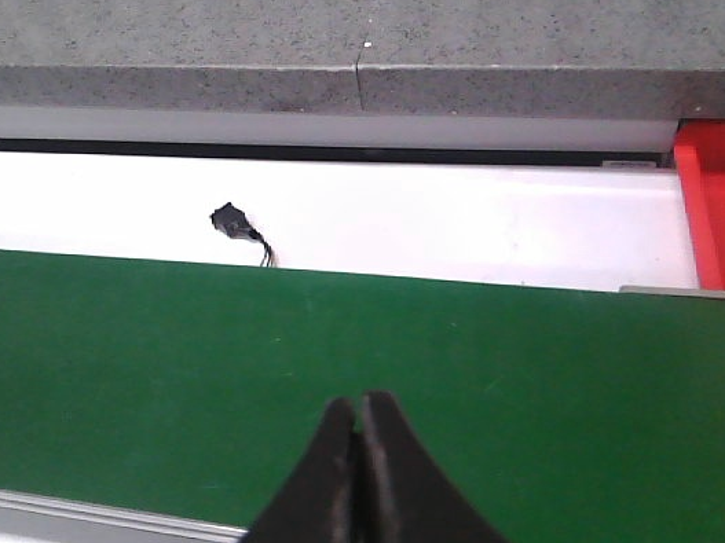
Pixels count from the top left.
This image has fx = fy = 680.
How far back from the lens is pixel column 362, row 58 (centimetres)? ~47.9 centimetres
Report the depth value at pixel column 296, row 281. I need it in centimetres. ~38.6 centimetres
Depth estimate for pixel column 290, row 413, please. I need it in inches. ~13.2 inches
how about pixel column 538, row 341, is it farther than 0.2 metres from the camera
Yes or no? yes
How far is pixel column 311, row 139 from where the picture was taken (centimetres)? ~55.3 centimetres
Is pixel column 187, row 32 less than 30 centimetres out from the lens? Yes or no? no
